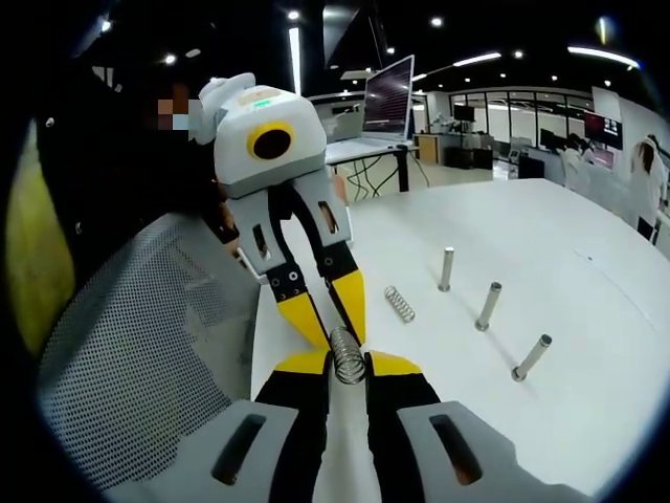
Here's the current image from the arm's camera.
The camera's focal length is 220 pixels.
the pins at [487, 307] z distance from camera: 18 cm.
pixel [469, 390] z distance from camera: 15 cm.
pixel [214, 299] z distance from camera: 24 cm.
